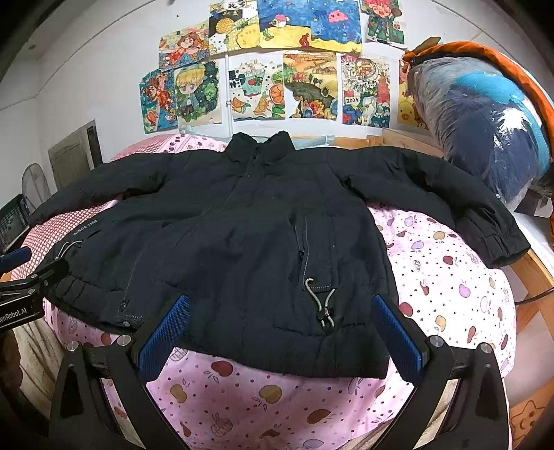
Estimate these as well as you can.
Q1. checking depth order, the pink fruit-print quilt seen at (450, 277) or the point at (275, 348) nearer the camera?
A1. the point at (275, 348)

Q2. What distance separates the point at (297, 321) from the camera, in centimetres?
A2. 17.9 centimetres

Q3. From the camera, how far is the point at (385, 88), in centimetres?
A3. 77.5 centimetres

